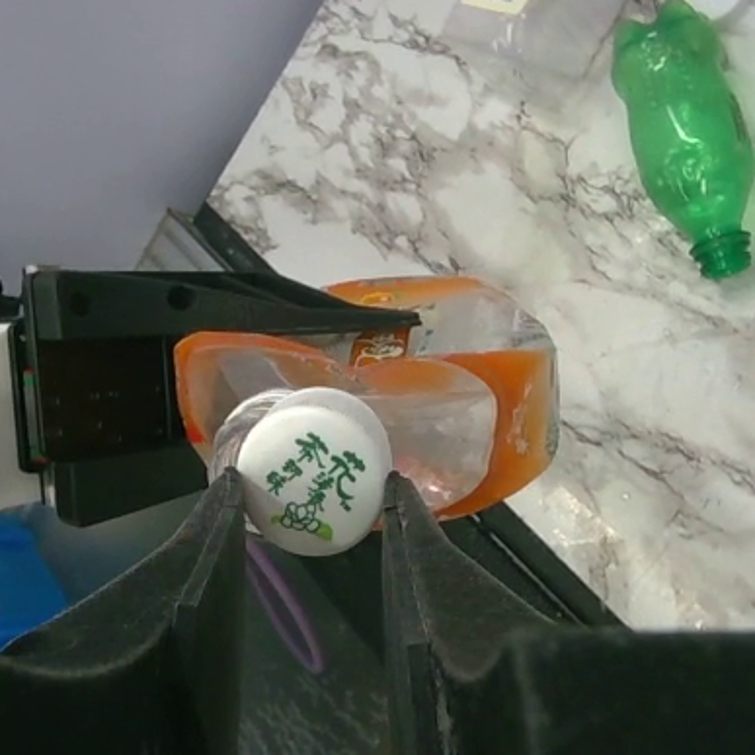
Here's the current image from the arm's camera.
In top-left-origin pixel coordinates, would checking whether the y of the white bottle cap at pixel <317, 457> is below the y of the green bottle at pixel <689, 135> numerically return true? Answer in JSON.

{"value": "no"}

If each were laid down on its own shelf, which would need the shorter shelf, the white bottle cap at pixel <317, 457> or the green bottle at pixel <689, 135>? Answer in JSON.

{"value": "the white bottle cap"}

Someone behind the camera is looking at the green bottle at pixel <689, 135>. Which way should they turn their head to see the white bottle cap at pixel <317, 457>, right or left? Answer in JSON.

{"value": "left"}

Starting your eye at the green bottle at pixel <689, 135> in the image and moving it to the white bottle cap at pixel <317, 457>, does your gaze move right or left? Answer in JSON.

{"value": "left"}

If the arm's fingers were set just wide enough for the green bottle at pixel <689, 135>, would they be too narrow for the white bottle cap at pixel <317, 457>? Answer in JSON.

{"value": "no"}

